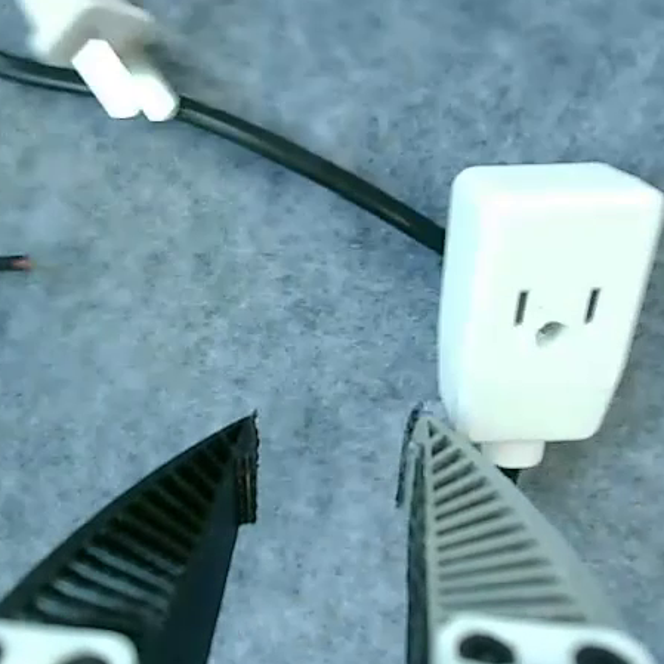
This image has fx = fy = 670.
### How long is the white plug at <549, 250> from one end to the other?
57 mm.

